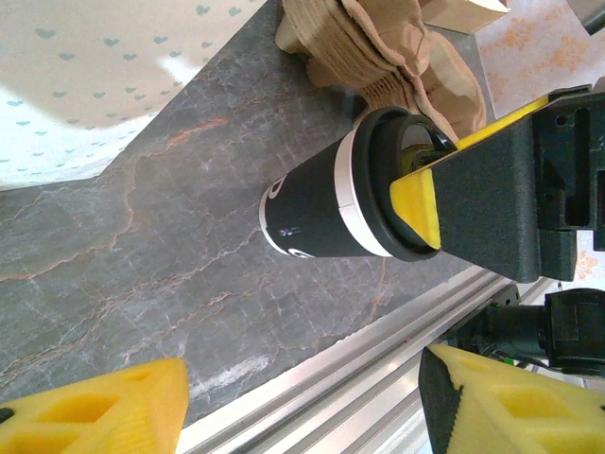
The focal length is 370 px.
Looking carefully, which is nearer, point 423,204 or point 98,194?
point 423,204

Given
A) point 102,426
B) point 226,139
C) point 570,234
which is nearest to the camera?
point 102,426

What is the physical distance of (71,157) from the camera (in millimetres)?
146

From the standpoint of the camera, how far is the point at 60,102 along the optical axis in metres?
0.103

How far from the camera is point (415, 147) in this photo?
0.200m

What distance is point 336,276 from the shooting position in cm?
32.2

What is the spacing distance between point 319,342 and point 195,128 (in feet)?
0.622

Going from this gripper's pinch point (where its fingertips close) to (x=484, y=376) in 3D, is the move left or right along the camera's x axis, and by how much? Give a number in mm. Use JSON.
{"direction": "right", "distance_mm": 36}

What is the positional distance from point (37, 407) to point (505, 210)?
0.142 metres

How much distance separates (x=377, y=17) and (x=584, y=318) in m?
0.354

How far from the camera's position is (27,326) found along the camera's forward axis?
182 mm

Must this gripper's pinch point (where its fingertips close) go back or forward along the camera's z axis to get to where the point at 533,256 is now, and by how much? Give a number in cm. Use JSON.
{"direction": "forward", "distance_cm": 3.9}

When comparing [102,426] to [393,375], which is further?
[393,375]

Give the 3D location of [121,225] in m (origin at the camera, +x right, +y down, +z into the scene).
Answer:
(-0.104, -0.001, 0.217)

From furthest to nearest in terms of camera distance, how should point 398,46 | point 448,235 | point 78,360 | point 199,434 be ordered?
1. point 398,46
2. point 199,434
3. point 78,360
4. point 448,235

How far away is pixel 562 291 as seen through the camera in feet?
1.296

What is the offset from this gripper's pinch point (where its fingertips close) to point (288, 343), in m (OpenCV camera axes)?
(-0.008, 0.052, 0.186)

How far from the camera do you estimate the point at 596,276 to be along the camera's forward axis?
643 millimetres

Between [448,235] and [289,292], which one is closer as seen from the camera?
[448,235]

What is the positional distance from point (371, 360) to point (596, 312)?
233mm

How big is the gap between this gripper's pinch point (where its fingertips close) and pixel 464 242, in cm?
8.8

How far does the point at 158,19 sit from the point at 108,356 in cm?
18.2

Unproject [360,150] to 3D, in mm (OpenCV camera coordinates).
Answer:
(31, -39, 187)

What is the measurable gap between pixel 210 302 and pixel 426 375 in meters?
0.180

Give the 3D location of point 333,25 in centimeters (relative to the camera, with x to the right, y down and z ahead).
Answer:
(2.5, -14.4, 26.3)

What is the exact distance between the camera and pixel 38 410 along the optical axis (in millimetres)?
65

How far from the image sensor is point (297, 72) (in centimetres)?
33.3
